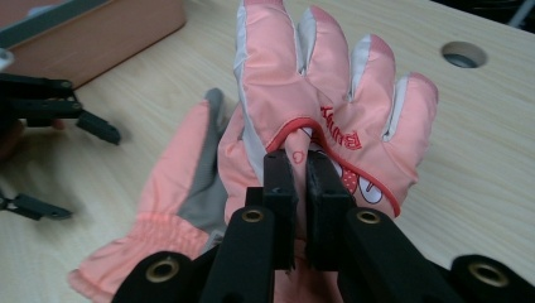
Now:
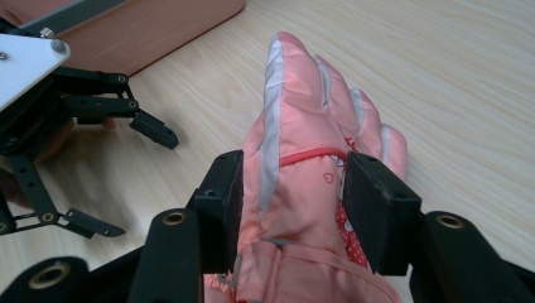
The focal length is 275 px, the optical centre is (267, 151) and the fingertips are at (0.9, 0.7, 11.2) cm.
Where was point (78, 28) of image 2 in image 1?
[25, 43]
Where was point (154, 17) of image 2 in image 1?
[99, 33]
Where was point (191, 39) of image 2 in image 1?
[136, 52]
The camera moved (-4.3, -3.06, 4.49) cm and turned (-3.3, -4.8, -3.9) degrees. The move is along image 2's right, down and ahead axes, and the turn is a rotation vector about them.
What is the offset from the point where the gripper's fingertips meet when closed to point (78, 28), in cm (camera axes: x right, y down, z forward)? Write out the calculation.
Same point in image 1: (25, 43)
Lens distortion: small, but the shift is too small to rely on once the turn is undone
Depth by eye ≈ 23.3 cm
Right of the camera = (x - centre x) × depth / focal length = (78 - 267) × 23.3 / 275 = -16.0 cm
Down from the camera = (y - centre y) × depth / focal length = (28 - 151) × 23.3 / 275 = -10.4 cm
From the fingertips = (right, down, depth) - fingertips = (-16.0, -10.4, 23.3) - (0.9, 0.7, 11.2) = (-16.9, -11.1, 12.1) cm
Between the fingers? no
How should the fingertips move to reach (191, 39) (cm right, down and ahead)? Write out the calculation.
Same point in image 1: (136, 52)
Lens distortion: small
With the camera's turn undone = (136, 52) rotated by (3.3, 4.8, 3.9) degrees = (168, 30)
Shift in x = 168 - 191 = -23 px
Pixels from centre = 168 - 267 = -99 px
Depth = (focal length × move right - pixels from centre × move ahead) / shift = (275 × (-4.3) - (-99) × 4.49) / (-23) = (-1182.5 - (-444.51)) / (-23) = -737.99 / (-23) = 32.1 cm
Right of the camera = (x - centre x) × depth / focal length = (191 - 267) × 32.1 / 275 = -8.9 cm
Down from the camera = (y - centre y) × depth / focal length = (39 - 151) × 32.1 / 275 = -13.1 cm
From the fingertips = (right, down, depth) - fingertips = (-8.9, -13.1, 32.1) - (0.9, 0.7, 11.2) = (-9.8, -13.8, 20.9) cm
Between the fingers? no
